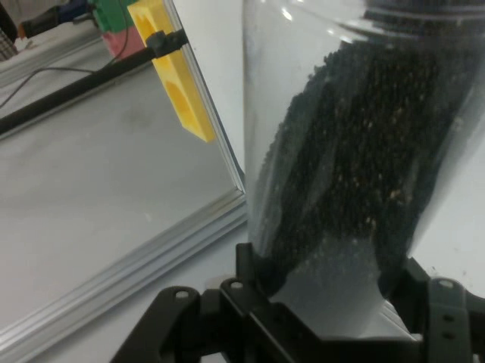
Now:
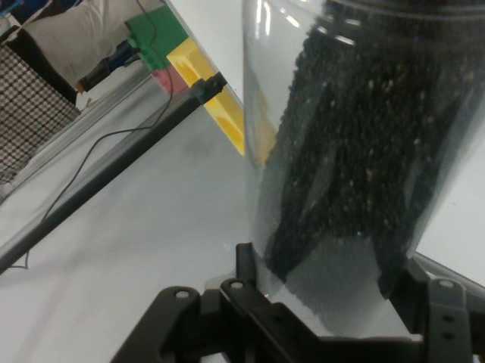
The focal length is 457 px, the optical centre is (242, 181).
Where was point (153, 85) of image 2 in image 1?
[100, 49]
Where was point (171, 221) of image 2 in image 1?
[93, 184]
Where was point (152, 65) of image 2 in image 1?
[105, 26]
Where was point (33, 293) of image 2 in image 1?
out of view
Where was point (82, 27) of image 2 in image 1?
out of view
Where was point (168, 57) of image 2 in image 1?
[129, 7]
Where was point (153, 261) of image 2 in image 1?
[65, 219]
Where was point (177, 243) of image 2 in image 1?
[96, 205]
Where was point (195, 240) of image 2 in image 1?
[115, 205]
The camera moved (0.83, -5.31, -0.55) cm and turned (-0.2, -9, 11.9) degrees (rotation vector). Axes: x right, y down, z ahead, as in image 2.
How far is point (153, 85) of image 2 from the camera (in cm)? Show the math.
In image 1: (100, 49)
Lens distortion: small
Without the rotation = (100, 49) rotated by (0.2, 9, -11.9) degrees = (152, 76)
Shift in y = 76 − 85 = -9 px, too small to triangulate
Estimated depth ≈ 265.1 cm
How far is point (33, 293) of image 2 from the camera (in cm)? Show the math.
In image 1: out of view, so can't triangulate
Estimated depth ≈ 150.0 cm
